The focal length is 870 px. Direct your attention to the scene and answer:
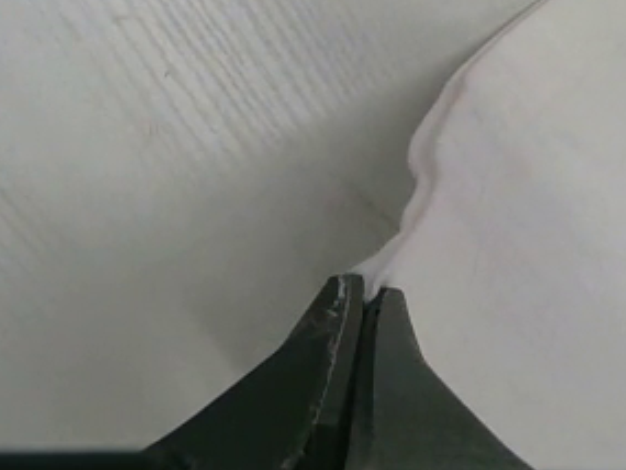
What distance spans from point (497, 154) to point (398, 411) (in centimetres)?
18.6

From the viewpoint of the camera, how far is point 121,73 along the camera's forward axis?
23.3cm

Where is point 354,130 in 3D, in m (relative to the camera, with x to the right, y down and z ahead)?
(0.013, -0.030, 0.252)

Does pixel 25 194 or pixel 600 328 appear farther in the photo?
pixel 600 328

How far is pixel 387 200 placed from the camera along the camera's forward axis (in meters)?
0.257

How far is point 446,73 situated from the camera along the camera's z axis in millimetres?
256

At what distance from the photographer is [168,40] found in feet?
0.770

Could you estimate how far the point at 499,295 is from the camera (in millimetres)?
271

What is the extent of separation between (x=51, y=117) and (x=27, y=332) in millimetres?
57

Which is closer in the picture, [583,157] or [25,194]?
[25,194]

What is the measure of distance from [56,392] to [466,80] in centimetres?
14.7

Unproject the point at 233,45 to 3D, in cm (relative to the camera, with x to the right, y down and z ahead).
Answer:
(-2.1, -5.2, 23.9)

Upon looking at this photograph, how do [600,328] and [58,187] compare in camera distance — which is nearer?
[58,187]

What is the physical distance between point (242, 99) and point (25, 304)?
0.261 ft

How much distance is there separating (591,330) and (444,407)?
0.681ft

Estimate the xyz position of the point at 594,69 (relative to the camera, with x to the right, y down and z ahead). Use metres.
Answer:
(0.090, -0.053, 0.267)

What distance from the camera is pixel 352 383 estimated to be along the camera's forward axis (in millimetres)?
99

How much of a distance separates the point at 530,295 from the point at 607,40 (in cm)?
8.5

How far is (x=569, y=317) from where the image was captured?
0.279m

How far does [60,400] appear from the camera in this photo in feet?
0.796

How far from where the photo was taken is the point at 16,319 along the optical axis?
0.236 m
